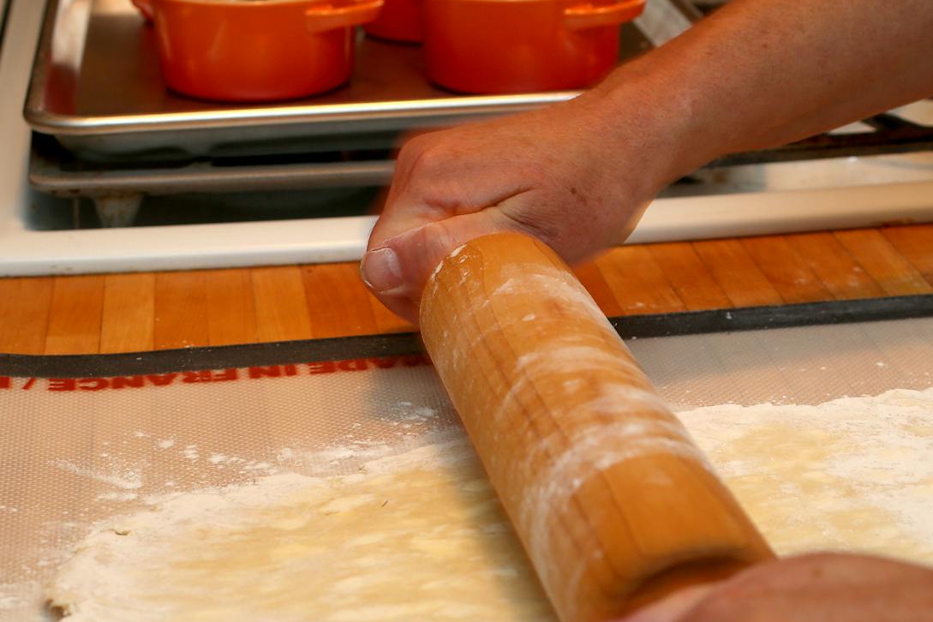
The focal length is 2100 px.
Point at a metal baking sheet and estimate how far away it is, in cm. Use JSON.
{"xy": [356, 115], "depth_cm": 115.4}
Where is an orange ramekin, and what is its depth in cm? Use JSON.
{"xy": [253, 41], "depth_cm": 117.6}
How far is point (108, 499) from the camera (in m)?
0.90
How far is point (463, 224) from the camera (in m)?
0.94
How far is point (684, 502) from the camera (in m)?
0.77
